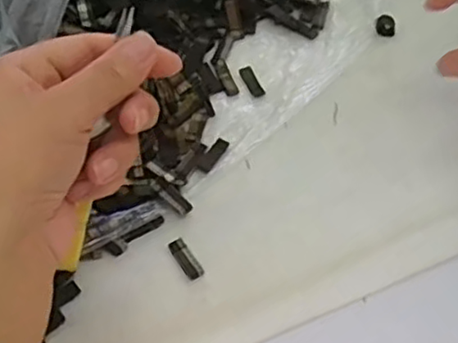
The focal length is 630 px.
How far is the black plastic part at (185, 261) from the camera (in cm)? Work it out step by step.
Edges: (172, 241), (199, 278)
Actual size ≈ 2.7 cm
Size in pixels = √((199 - 172)² + (278 - 241)²) = 46 px
Depth = focal length · actual size / size in pixels = 630 · 2.7 / 46 = 37.0 cm
